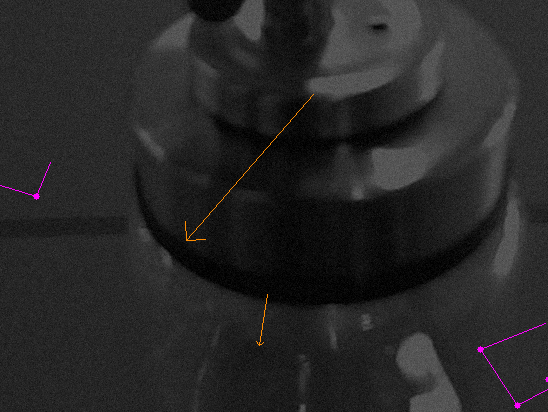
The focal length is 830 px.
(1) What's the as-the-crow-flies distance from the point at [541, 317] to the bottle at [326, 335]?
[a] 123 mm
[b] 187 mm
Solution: b
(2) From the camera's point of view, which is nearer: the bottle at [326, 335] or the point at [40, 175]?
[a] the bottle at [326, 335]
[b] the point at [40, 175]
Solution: a
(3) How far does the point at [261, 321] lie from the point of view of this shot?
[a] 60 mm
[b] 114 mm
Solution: b
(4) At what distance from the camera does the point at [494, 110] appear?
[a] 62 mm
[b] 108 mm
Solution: b
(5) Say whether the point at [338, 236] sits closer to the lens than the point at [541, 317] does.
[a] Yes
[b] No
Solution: a
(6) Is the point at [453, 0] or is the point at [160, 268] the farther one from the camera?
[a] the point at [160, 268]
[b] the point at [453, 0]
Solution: b
